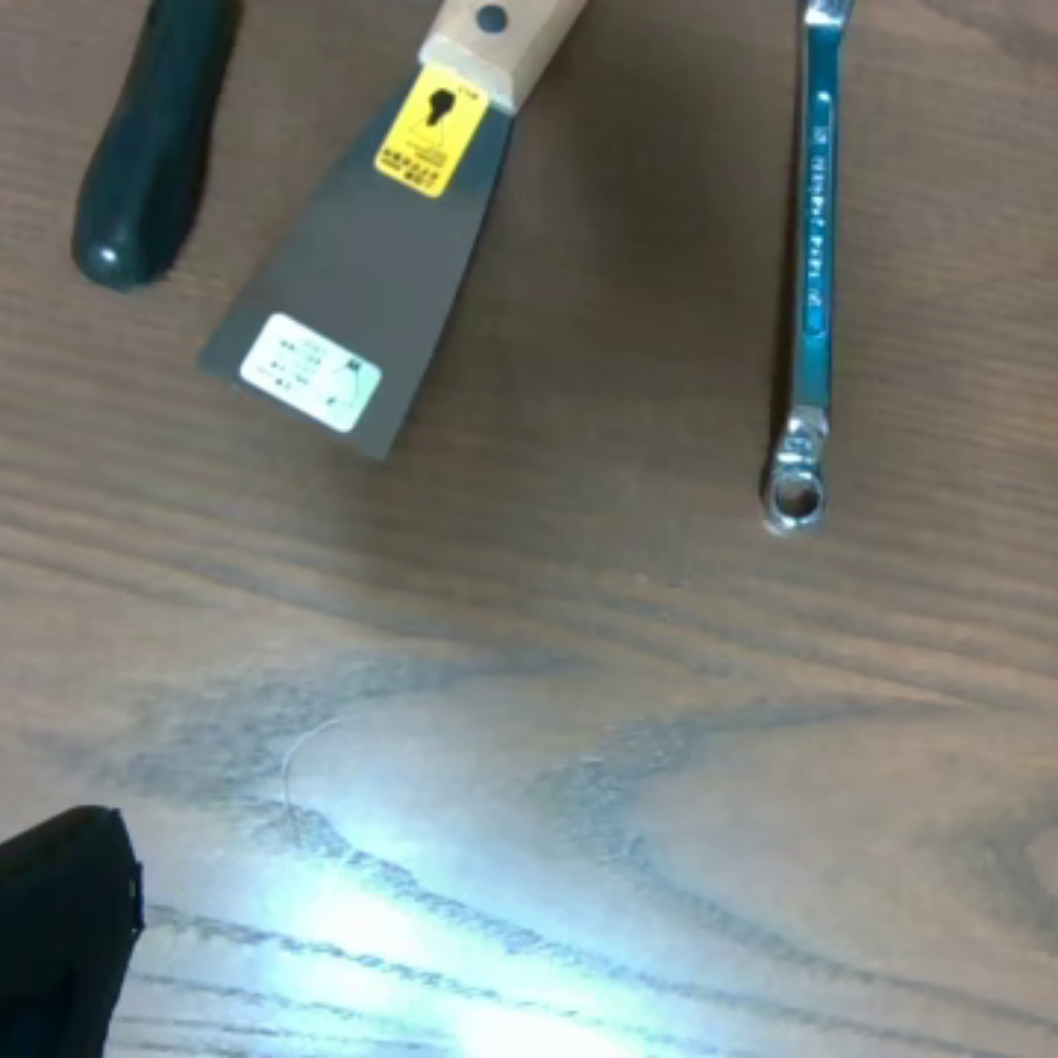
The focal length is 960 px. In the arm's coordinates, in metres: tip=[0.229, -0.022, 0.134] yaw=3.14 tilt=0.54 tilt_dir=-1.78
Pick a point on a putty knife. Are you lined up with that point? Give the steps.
Putty knife: at (324, 339)
Going straight down, the gripper lands at: (527, 708)
Offset right in the picture: about -0.051 m
Offset up in the picture: about 0.090 m
Picture right, in the arm's axes = (cos(yaw), sin(yaw)) = (cos(3.14), sin(3.14)) = (-1.000, 0.002)
Picture up, in the arm's axes = (-sin(yaw), cos(yaw)) = (-0.002, -1.000)
Move = offset right * picture right + offset up * picture up = -0.051 * (-1.000, 0.002) + 0.090 * (-0.002, -1.000) = (0.051, -0.090) m
Target = tip + move = (0.229, -0.022) + (0.051, -0.090) = (0.280, -0.112) m
Distance to move = sqrt(0.051^2 + (-0.090)^2) = 0.103 m
Lined up (within 0.02 m)? 0.103 >= 0.02, so no
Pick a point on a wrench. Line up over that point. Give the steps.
Wrench: at (794, 474)
Going straight down, the gripper lands at: (527, 708)
Offset right in the picture: about 0.066 m
Offset up in the picture: about 0.060 m
Picture right, in the arm's axes = (cos(yaw), sin(yaw)) = (cos(3.14), sin(3.14)) = (-1.000, 0.002)
Picture up, in the arm's axes = (-sin(yaw), cos(yaw)) = (-0.002, -1.000)
Move = offset right * picture right + offset up * picture up = 0.066 * (-1.000, 0.002) + 0.060 * (-0.002, -1.000) = (-0.066, -0.060) m
Target = tip + move = (0.229, -0.022) + (-0.066, -0.060) = (0.163, -0.082) m
Distance to move = sqrt((-0.066)^2 + (-0.060)^2) = 0.089 m
Lined up already (within 0.02 m)? 0.089 >= 0.02, so no
